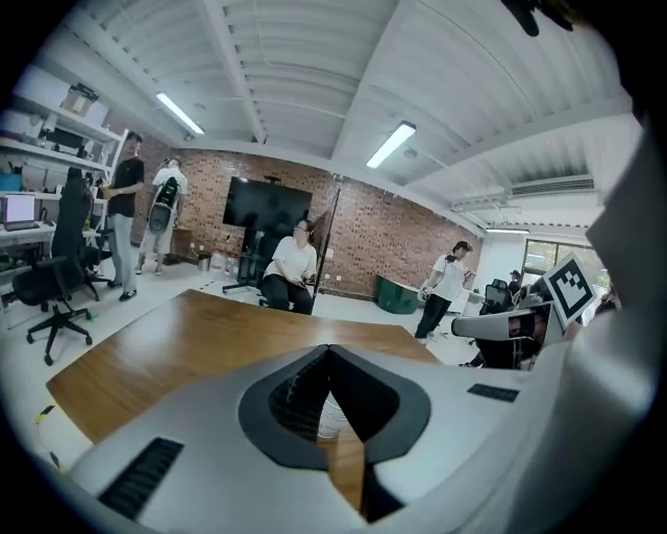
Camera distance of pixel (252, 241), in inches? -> 93 in or so.
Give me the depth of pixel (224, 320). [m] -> 0.44 m or so.
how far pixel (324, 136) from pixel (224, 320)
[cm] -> I'd say 316 cm.
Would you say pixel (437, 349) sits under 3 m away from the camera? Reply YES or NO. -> YES.
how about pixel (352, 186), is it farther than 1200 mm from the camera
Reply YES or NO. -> YES.
